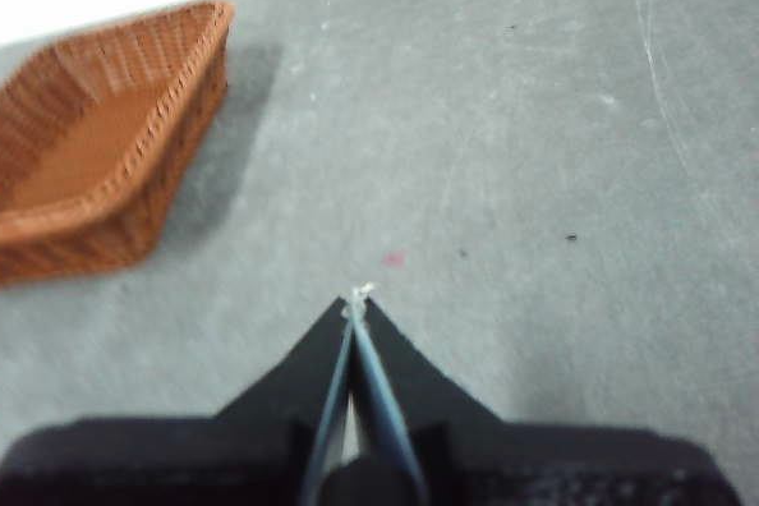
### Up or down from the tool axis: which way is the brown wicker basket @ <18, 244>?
Down

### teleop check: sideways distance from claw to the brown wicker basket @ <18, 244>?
Left 179 millimeters

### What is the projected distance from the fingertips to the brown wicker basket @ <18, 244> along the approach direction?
Around 160 millimeters

